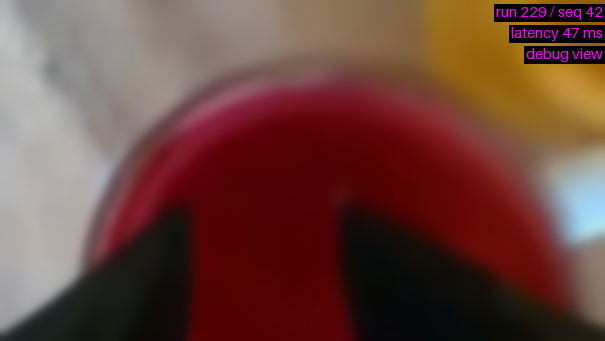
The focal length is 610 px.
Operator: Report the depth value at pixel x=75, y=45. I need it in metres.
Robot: around 0.212 m
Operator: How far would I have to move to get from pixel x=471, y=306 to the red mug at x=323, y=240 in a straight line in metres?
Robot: around 0.049 m
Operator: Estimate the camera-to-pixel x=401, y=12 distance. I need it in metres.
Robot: around 0.215 m
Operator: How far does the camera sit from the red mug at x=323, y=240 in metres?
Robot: around 0.119 m
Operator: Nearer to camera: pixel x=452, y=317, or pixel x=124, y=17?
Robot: pixel x=452, y=317
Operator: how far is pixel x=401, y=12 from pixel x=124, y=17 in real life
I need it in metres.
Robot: around 0.099 m
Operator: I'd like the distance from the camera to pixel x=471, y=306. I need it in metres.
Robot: around 0.072 m
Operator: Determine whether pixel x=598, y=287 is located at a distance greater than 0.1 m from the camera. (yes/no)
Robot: yes
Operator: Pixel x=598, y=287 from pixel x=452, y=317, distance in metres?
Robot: around 0.164 m
